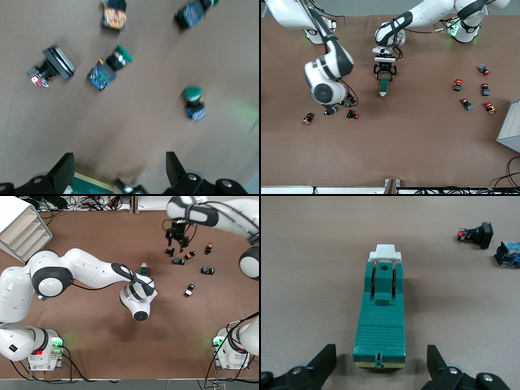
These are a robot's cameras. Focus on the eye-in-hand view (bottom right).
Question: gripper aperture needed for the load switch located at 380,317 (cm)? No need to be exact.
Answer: That'd be about 4 centimetres.

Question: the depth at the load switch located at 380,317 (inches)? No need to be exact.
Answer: The camera is 6 inches from the load switch located at 380,317.

